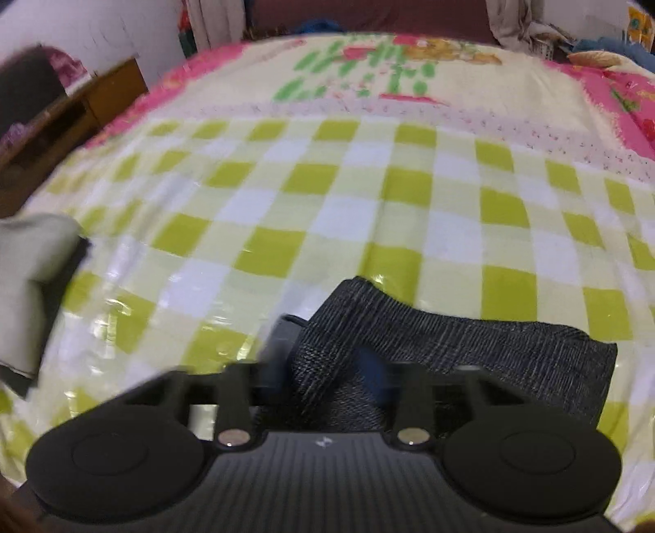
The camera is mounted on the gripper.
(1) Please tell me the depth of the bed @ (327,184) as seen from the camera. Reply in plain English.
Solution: Somewhere near 33.2 cm.
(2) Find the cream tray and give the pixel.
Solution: I can't see the cream tray here.
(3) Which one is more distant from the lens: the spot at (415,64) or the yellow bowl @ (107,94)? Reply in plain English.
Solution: I can't find the yellow bowl in this picture.
